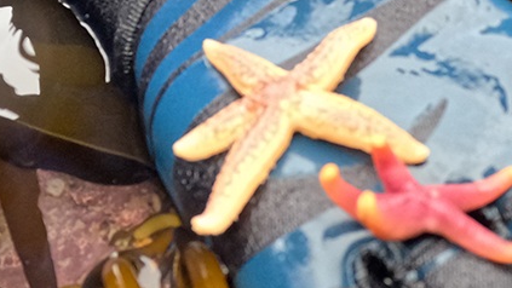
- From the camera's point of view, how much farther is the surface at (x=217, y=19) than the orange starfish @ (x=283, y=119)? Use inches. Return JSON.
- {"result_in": 1.6}
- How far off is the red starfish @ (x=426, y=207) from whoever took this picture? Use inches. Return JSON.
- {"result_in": 8.5}
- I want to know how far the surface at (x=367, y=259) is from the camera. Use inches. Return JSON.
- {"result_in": 9.0}
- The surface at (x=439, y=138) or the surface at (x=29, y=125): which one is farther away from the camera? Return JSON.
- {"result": "surface at (x=29, y=125)"}
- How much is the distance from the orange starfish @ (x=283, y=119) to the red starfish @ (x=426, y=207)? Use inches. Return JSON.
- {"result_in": 1.8}
